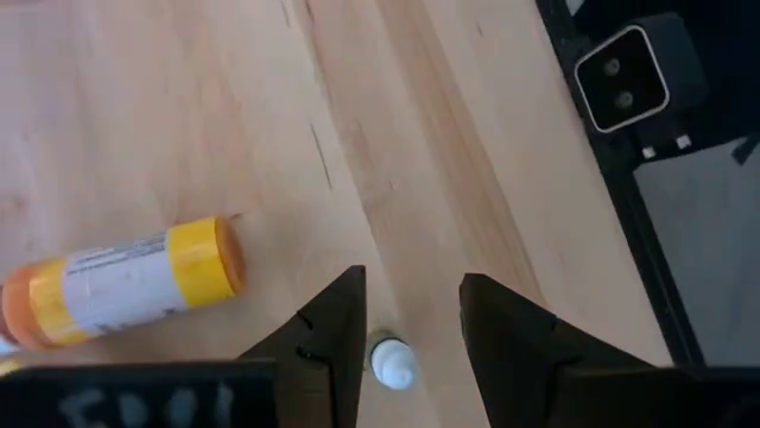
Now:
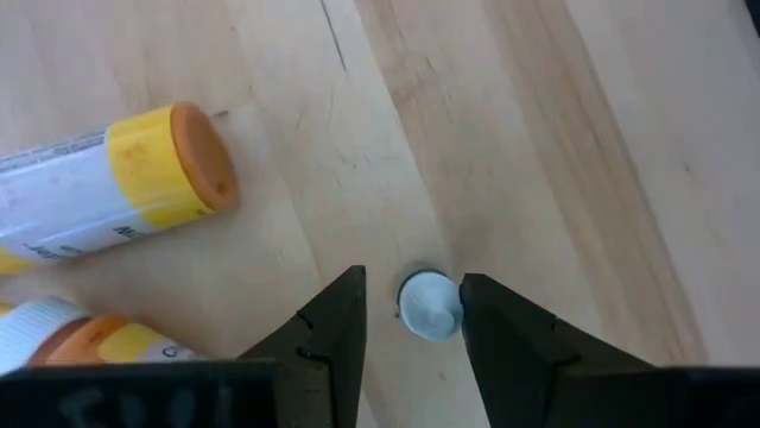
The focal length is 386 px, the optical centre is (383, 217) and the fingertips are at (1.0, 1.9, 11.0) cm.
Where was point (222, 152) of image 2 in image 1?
[237, 247]
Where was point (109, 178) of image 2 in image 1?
[168, 272]
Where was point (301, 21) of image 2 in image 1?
[299, 151]
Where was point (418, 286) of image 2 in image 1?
[386, 353]
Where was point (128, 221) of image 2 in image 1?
[175, 304]
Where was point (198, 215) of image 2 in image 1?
[225, 298]
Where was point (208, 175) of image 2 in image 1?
[235, 267]
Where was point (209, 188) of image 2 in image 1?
[235, 277]
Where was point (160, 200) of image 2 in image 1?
[202, 287]
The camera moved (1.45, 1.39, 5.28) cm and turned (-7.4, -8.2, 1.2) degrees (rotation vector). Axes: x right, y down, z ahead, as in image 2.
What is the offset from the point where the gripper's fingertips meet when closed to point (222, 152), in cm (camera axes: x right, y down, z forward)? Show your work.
In image 1: (237, 247)
Lens distortion: small
Corrected for the turn = (237, 247) rotated by (7.4, 8.2, -1.2) degrees = (298, 199)
Shift in x = 298 − 222 = 76 px
Pixels from centre = 298 − 383 = -85 px
Depth = (focal length × move right − pixels from centre × move ahead) / shift = (386 × 1.45 − (-85) × 5.28) / 76 = (559.7 − (-448.8)) / 76 = 1008.5 / 76 = 13.3 cm
Right of the camera = (x − centre x) × depth / focal length = (222 − 383) × 13.3 / 386 = -5.5 cm
Down from the camera = (y − centre y) × depth / focal length = (152 − 217) × 13.3 / 386 = -2.2 cm
From the fingertips = (right, down, depth) − fingertips = (-5.5, -2.2, 13.3) − (1.0, 1.9, 11.0) = (-6.5, -4.1, 2.3) cm
Would closing now pinch that exact spot? no
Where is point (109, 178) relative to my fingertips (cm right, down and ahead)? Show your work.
In image 1: (168, 272)
Lens distortion: small
Corrected for the turn = (168, 272) rotated by (7.4, 8.2, -1.2) degrees = (238, 223)
Shift in x = 238 − 109 = 129 px
Pixels from centre = 238 − 383 = -145 px
Depth = (focal length × move right − pixels from centre × move ahead) / shift = (386 × 1.45 − (-145) × 5.28) / 129 = (559.7 − (-765.6)) / 129 = 1325.3 / 129 = 10.3 cm
Right of the camera = (x − centre x) × depth / focal length = (109 − 383) × 10.3 / 386 = -7.3 cm
Down from the camera = (y − centre y) × depth / focal length = (178 − 217) × 10.3 / 386 = -1.0 cm
From the fingertips = (right, down, depth) − fingertips = (-7.3, -1.0, 10.3) − (1.0, 1.9, 11.0) = (-8.3, -2.9, -0.7) cm
Would closing now pinch that exact spot? no
